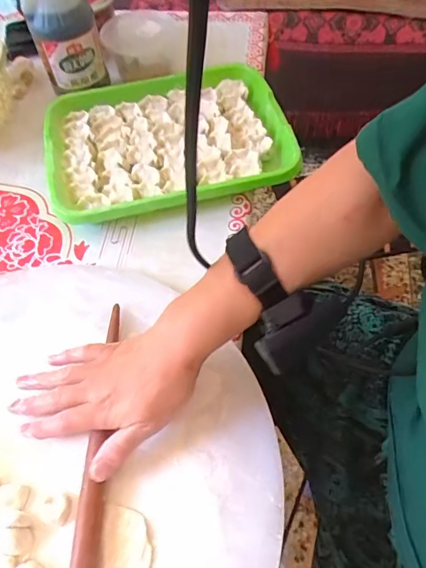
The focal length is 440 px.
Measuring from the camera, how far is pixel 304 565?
0.850 meters

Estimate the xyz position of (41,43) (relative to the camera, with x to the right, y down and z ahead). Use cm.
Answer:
(-22.5, -31.7, 57.8)

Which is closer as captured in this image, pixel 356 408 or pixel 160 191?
pixel 356 408

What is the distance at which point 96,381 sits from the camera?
1.244ft

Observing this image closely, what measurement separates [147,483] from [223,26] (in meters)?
0.752

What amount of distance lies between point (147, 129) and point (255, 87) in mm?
168

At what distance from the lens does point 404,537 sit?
37.6cm

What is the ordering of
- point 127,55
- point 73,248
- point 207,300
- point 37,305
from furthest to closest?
point 127,55 > point 73,248 > point 37,305 > point 207,300

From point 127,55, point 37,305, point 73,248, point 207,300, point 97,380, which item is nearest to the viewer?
point 207,300

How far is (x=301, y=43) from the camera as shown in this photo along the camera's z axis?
3.758 feet

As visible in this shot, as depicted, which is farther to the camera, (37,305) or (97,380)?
(37,305)

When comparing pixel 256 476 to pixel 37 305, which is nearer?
pixel 256 476

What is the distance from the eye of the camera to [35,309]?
0.457m

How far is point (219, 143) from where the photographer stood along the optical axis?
0.578 metres

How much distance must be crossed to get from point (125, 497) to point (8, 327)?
0.684 ft

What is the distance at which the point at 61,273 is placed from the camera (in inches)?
19.05

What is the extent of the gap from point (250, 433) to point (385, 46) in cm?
110.5

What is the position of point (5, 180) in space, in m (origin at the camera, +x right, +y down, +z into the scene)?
(-0.287, -0.143, 0.607)

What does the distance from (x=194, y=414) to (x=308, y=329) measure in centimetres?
14.5

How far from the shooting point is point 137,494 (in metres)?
0.366

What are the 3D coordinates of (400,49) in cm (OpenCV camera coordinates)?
(47.7, -59.6, 111.8)

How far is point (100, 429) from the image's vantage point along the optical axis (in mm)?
374

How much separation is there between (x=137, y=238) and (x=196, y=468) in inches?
10.73
